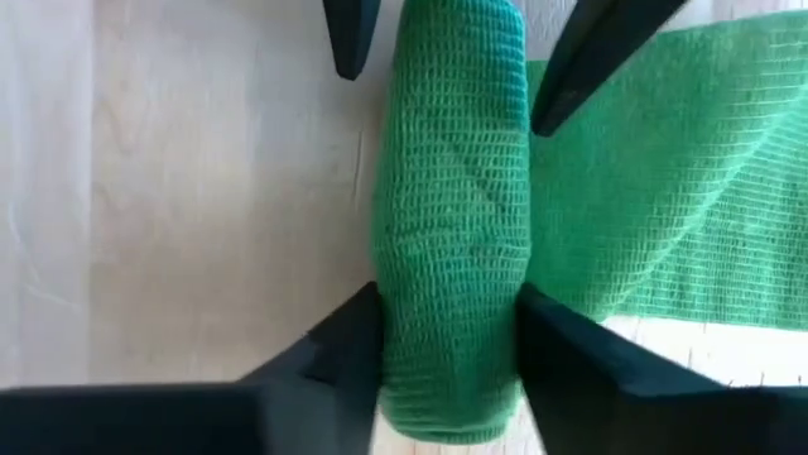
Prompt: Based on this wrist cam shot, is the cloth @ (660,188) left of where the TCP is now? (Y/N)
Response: N

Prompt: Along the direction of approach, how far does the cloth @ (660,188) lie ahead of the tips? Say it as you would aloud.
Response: one centimetre

